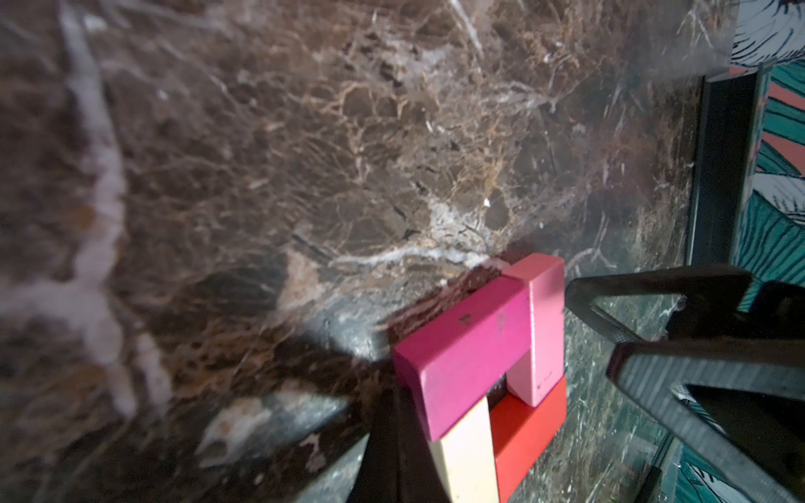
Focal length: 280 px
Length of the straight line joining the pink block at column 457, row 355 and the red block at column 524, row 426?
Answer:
6.7 cm
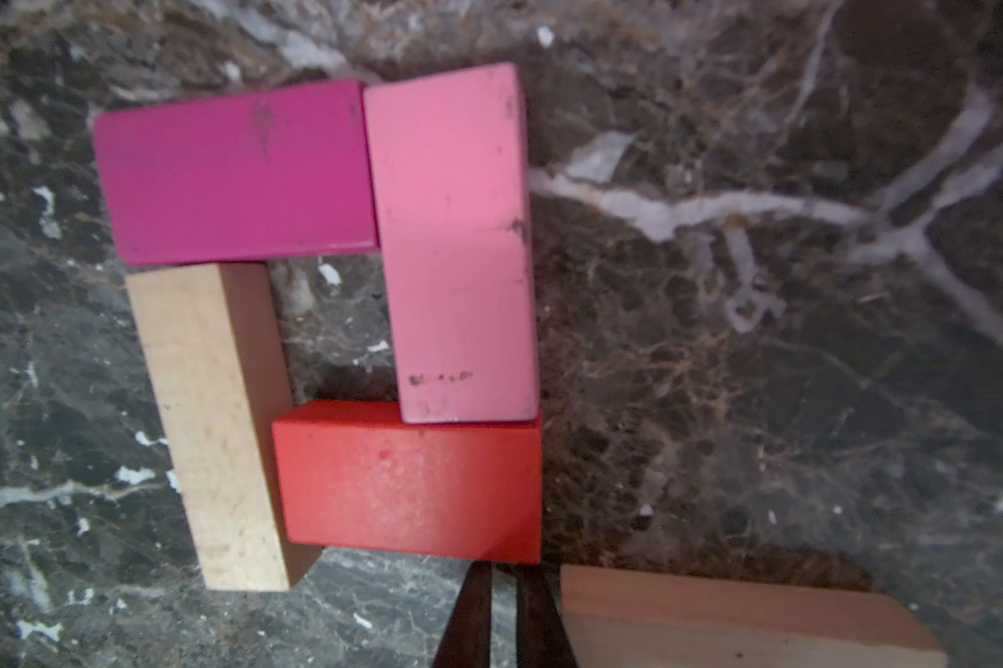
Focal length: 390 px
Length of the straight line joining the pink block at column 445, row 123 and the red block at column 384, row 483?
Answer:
6.9 cm
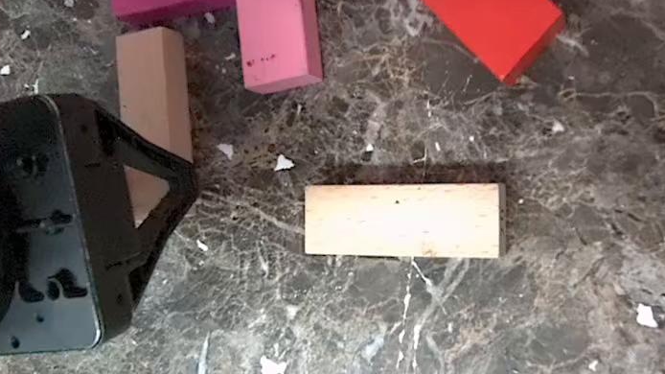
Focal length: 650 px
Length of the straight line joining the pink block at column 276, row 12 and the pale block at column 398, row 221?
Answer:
9.1 cm
